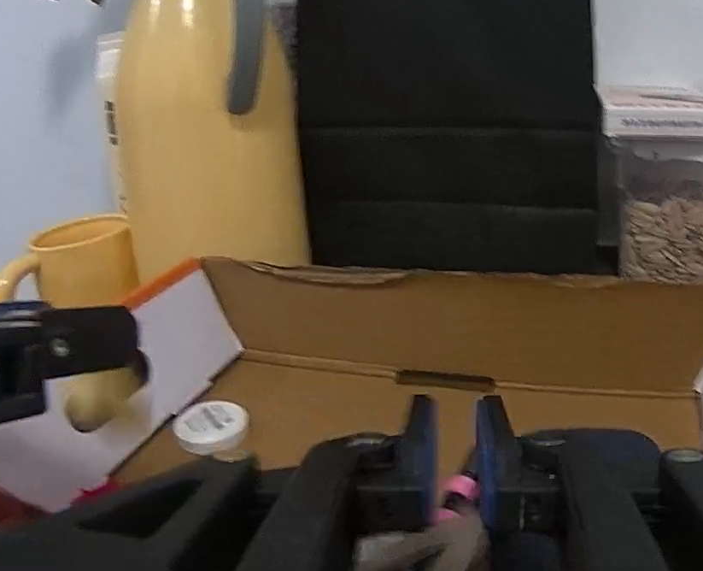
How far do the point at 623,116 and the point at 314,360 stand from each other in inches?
10.28

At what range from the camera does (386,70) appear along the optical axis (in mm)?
498

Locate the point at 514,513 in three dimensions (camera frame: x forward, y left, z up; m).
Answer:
(0.088, -0.023, -0.034)

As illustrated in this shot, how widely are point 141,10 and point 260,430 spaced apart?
0.300 metres

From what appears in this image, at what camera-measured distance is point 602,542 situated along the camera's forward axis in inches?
2.52

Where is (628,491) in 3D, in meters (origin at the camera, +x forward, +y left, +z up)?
(0.079, -0.037, -0.029)

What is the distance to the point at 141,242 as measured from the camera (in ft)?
1.515

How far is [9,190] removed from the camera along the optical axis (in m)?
0.882

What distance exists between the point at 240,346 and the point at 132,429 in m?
0.110

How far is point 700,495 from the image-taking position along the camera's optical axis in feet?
0.231

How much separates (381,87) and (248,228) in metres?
0.166

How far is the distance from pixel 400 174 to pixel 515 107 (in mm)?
112

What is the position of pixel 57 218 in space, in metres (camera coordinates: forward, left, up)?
(0.854, 0.432, 0.092)

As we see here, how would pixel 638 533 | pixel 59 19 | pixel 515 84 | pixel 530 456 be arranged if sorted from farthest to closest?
pixel 59 19 → pixel 515 84 → pixel 530 456 → pixel 638 533

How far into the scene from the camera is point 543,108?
0.452 metres

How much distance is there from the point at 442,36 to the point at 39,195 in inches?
26.13

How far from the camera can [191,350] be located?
38.1 centimetres

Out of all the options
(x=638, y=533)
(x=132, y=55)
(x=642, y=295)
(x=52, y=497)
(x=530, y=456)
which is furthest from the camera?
(x=132, y=55)

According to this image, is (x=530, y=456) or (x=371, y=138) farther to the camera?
(x=371, y=138)

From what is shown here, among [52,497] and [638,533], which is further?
[52,497]

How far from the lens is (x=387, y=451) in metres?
0.100

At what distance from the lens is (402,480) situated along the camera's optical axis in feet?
0.301

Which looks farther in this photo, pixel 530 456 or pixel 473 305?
pixel 473 305
